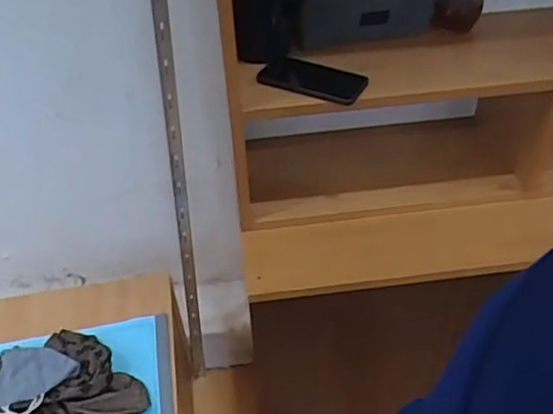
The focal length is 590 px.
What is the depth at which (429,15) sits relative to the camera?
1.09 m

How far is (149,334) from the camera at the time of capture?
44.20 inches

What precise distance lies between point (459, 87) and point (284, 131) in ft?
1.26

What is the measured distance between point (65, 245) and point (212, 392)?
0.50m

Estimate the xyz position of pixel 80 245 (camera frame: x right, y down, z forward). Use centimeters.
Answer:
(-45.2, 8.9, 134.8)

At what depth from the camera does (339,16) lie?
3.245 feet

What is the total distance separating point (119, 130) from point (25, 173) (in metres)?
0.27

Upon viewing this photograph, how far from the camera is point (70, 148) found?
3.710 feet

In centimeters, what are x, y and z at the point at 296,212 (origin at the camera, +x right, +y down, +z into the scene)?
(3.7, 1.0, 105.1)

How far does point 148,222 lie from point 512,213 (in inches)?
29.75

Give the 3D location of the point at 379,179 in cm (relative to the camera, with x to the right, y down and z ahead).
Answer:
(22.4, -6.0, 128.0)

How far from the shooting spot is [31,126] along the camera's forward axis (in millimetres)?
1099

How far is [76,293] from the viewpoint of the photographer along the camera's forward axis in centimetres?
122.0

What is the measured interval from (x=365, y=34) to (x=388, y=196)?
0.29 metres

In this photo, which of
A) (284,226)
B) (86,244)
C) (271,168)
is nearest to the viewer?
(284,226)

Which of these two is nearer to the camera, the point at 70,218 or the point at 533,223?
the point at 533,223

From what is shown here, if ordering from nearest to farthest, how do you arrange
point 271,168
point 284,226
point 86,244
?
1. point 284,226
2. point 271,168
3. point 86,244

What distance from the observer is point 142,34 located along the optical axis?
85.9 cm

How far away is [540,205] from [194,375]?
2.936 ft

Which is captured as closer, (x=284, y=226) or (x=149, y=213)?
(x=284, y=226)

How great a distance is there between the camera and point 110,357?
1.03 meters

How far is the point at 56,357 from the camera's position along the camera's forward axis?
1.00 meters

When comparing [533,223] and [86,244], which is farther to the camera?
[86,244]
